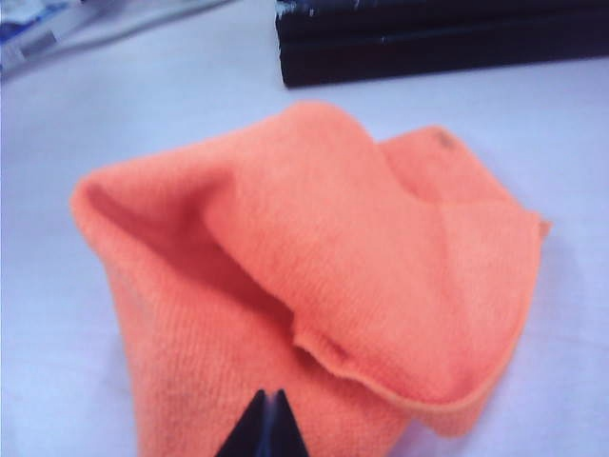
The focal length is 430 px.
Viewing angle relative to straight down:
42°
